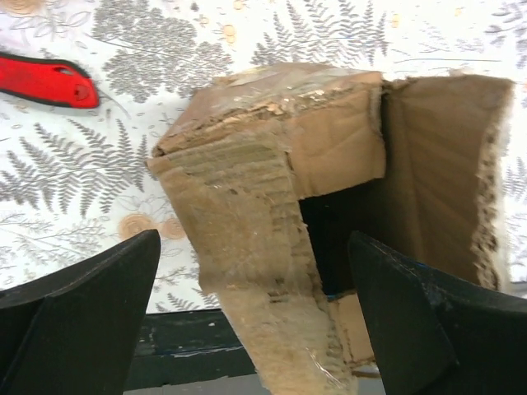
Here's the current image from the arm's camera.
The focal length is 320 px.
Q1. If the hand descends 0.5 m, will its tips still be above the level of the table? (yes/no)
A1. no

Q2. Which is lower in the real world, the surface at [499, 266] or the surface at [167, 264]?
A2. surface at [167, 264]

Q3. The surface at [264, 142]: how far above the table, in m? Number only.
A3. 0.23

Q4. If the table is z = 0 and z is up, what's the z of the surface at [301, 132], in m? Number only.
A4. 0.22

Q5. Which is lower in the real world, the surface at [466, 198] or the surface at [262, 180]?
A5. surface at [262, 180]

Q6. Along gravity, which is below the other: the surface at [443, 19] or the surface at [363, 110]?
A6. surface at [443, 19]

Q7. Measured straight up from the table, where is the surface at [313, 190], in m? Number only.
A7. 0.21

